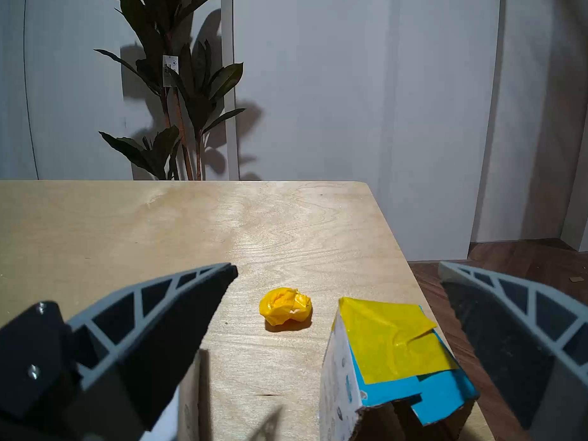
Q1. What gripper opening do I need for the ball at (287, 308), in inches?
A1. approximately 1.0 in

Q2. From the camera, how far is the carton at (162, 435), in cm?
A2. approximately 9.2 cm

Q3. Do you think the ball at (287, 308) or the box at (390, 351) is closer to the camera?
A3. the box

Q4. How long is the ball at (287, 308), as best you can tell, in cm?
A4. approximately 3.5 cm

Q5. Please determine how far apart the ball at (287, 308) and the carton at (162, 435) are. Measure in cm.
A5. approximately 11.4 cm

